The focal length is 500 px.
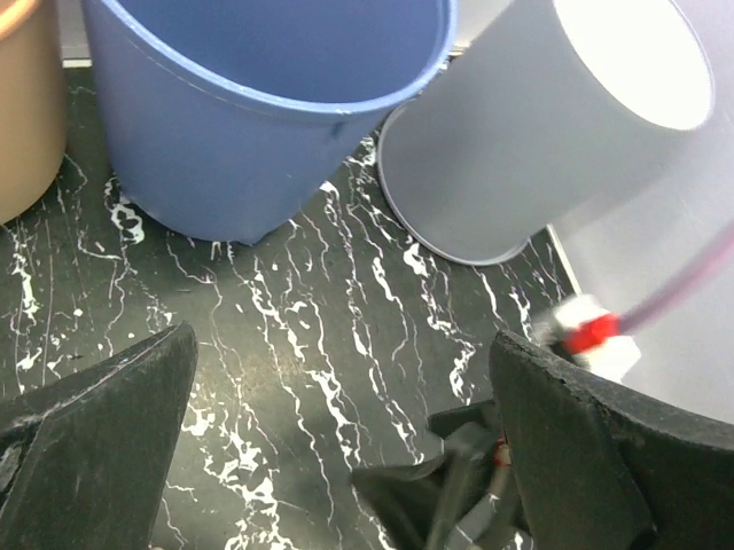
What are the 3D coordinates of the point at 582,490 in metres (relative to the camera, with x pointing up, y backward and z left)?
(-0.040, -0.092, -0.040)

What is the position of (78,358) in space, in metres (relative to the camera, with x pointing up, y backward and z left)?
(-0.072, -0.414, 0.249)

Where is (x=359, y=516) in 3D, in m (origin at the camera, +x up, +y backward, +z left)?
(-0.234, -0.475, 0.007)

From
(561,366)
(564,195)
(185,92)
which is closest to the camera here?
(561,366)

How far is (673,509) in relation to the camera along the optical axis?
0.067m

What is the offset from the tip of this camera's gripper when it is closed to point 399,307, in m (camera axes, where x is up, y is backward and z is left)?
(-0.017, -0.422, -0.045)

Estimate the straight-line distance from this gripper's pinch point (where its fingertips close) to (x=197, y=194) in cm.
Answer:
28.5

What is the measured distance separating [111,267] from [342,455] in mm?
285

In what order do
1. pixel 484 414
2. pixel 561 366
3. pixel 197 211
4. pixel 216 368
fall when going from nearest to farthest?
pixel 561 366
pixel 484 414
pixel 197 211
pixel 216 368

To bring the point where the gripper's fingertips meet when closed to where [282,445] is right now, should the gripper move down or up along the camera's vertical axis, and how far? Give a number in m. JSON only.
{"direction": "down", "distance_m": 0.142}

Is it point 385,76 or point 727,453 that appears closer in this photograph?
point 727,453

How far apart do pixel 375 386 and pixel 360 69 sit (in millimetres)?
312

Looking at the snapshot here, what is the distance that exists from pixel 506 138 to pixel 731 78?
28.6 cm

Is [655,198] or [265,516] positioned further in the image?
[655,198]

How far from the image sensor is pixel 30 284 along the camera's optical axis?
1.365 ft

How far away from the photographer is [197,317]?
0.469m

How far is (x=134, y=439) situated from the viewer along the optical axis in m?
0.106

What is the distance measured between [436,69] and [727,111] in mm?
435

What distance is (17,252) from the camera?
42.0 centimetres

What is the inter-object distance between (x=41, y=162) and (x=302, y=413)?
0.316 metres

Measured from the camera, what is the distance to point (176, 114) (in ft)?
0.958

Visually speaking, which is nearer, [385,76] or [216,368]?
[385,76]

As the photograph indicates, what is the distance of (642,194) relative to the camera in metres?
0.648

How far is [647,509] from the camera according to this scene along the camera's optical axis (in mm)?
72

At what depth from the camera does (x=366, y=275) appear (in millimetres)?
565

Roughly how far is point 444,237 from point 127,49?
407mm

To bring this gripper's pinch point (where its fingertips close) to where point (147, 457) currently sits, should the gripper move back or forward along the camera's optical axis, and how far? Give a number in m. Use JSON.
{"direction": "back", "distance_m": 0.036}
